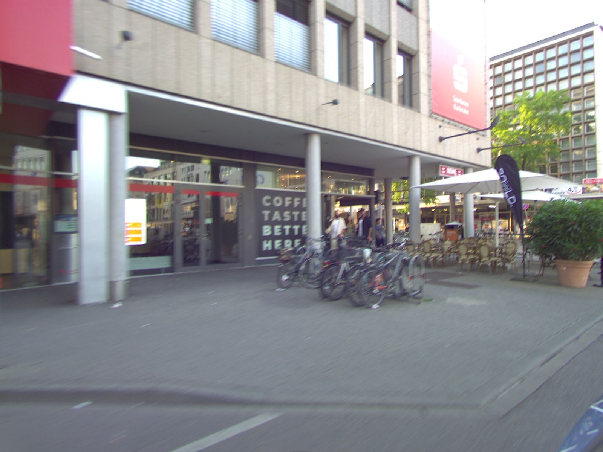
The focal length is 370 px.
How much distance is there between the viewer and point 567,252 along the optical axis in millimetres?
8614

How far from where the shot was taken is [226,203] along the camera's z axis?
1376 centimetres

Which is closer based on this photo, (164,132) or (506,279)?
(506,279)

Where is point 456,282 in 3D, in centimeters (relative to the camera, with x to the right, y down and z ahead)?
(360, 126, 867)

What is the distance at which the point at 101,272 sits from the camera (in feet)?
22.3

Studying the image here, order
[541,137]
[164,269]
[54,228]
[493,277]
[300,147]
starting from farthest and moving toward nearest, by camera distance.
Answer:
[541,137] → [300,147] → [164,269] → [493,277] → [54,228]

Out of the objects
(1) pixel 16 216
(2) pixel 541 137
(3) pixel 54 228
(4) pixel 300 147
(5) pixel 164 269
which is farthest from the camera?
(2) pixel 541 137

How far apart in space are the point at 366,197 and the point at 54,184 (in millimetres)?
12181

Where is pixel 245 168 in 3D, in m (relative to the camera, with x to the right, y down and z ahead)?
(-1.85, -1.85, 12.41)

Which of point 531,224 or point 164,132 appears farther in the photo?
point 164,132

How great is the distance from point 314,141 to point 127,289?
5.85 m

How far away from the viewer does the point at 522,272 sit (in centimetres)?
1043

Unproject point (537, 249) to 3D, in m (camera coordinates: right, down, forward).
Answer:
(5.48, 0.52, 8.70)

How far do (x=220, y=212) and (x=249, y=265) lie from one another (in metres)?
2.84

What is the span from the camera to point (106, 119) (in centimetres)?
696

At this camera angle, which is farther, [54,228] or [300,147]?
[300,147]

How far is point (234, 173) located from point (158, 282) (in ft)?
18.2

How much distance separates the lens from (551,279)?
30.3 feet

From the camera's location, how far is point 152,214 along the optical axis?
2002 cm

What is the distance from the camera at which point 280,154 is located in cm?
1332

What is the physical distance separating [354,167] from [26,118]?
11.5m

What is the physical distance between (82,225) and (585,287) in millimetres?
10168

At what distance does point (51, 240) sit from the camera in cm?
889
